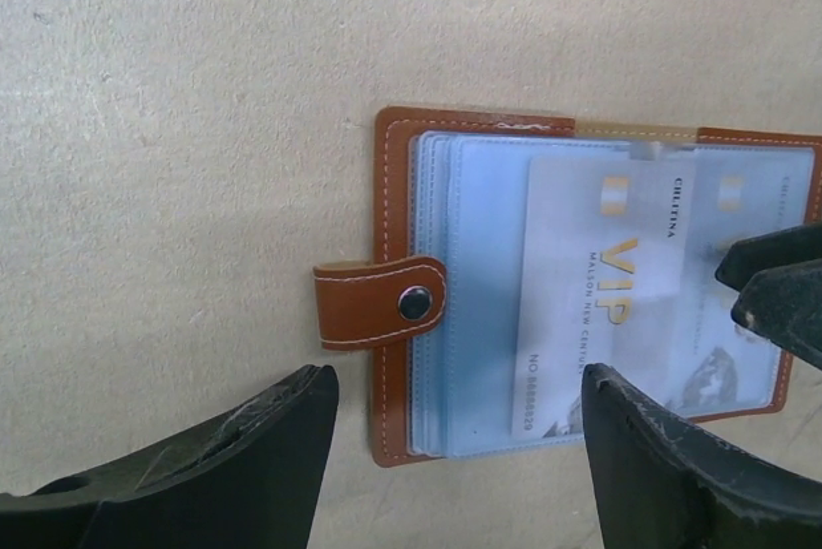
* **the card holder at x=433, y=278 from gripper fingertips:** 0.026 metres
